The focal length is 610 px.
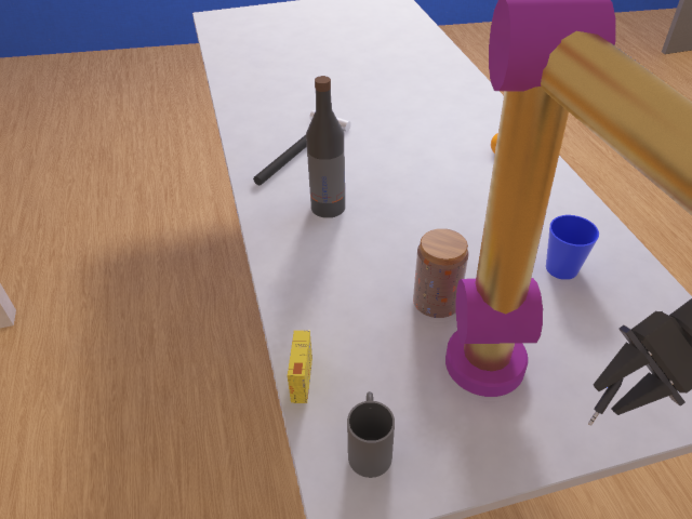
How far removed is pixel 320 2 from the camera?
7.148ft

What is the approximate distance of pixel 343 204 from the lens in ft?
4.28

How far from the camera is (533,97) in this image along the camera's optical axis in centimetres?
67.5

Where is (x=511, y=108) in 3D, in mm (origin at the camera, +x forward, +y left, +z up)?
(701, -192, 174)

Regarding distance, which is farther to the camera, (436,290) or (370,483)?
(436,290)

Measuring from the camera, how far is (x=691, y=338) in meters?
0.51

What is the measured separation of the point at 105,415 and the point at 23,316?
1.955 ft

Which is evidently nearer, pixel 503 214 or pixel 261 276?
pixel 503 214

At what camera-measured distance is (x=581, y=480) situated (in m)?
0.88

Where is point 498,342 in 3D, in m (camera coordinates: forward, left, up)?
(0.902, -0.228, -0.123)

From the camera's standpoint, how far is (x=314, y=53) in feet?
6.17

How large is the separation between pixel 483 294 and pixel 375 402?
0.22 m

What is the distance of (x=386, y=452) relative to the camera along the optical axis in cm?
84.3

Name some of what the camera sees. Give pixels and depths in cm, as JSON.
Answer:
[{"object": "plug", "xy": [606, 400], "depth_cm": 53.0}, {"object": "mug", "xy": [370, 428], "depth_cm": 90.3}, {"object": "jar", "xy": [439, 271], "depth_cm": 100.8}, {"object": "cup", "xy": [566, 254], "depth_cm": 110.6}]

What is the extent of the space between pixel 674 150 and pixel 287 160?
1.00m

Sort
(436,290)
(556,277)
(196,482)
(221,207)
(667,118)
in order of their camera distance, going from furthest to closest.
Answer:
(221,207) → (196,482) → (556,277) → (436,290) → (667,118)

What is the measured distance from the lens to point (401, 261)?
1.20m

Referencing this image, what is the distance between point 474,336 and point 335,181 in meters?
0.49
